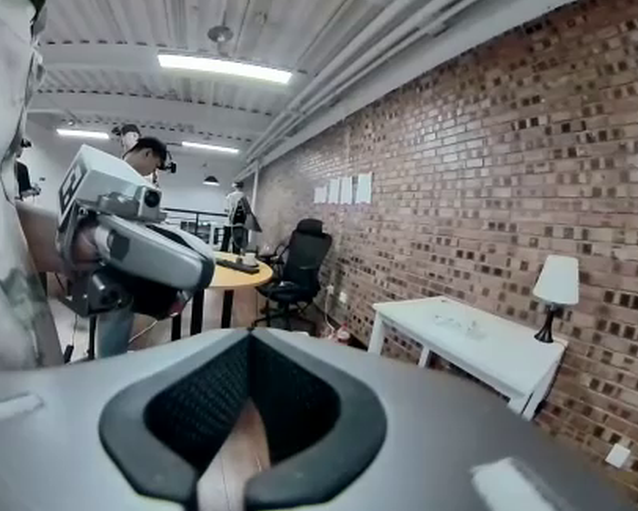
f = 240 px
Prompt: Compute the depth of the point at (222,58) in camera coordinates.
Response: Estimated at 1.278 m.

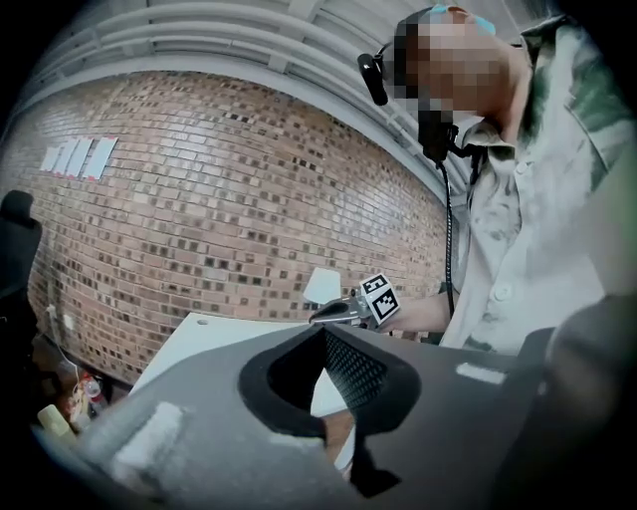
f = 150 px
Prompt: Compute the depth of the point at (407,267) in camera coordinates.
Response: Estimated at 1.308 m.

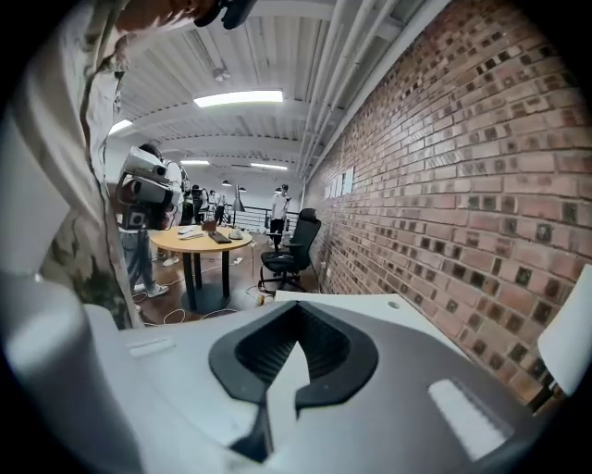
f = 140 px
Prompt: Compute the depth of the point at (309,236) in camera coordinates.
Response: Estimated at 1.626 m.

